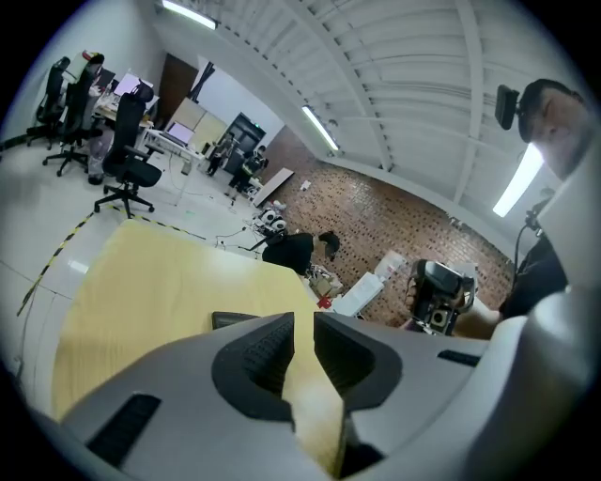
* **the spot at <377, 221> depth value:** 8 ft.
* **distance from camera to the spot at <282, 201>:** 15 ft.
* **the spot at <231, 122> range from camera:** 18 ft.
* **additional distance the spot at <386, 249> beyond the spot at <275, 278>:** 6 ft.
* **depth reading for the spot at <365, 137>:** 8 ft.
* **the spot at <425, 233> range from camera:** 6 ft.
